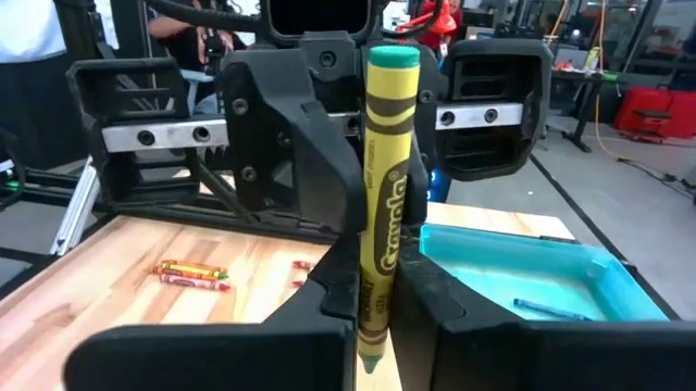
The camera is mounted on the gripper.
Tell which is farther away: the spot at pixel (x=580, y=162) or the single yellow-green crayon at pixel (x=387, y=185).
The spot at pixel (x=580, y=162).
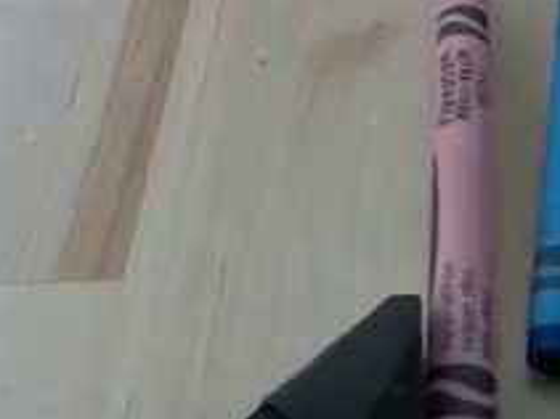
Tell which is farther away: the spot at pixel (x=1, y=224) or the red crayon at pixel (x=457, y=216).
The spot at pixel (x=1, y=224).
